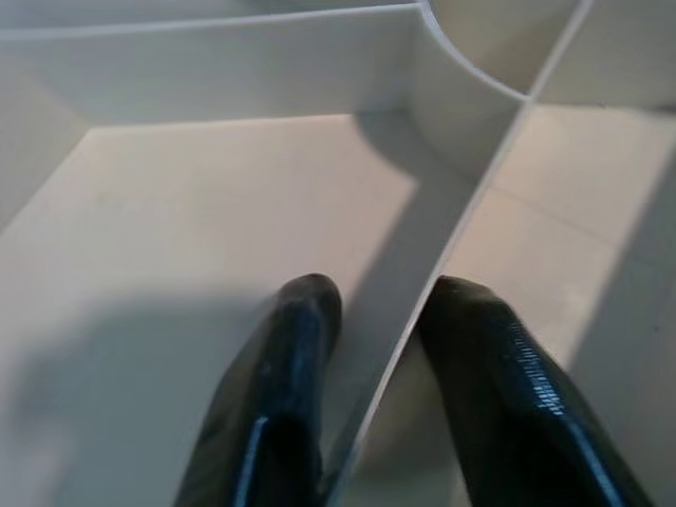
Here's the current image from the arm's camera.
> Give the depth of the surface at (187,132) relative to the camera.
144 millimetres
> How far from the surface at (294,254) is the surface at (482,357)?
64 millimetres
> Along the viewing direction, how far away is the surface at (294,254)?
119 millimetres
> Give the 3D distance separating the surface at (275,64) and the surface at (465,85).
53 millimetres
> which one closer to camera, the surface at (306,295) or the surface at (559,304)?
the surface at (306,295)
> From this vantage point, how far off is the surface at (465,85)?
103 millimetres
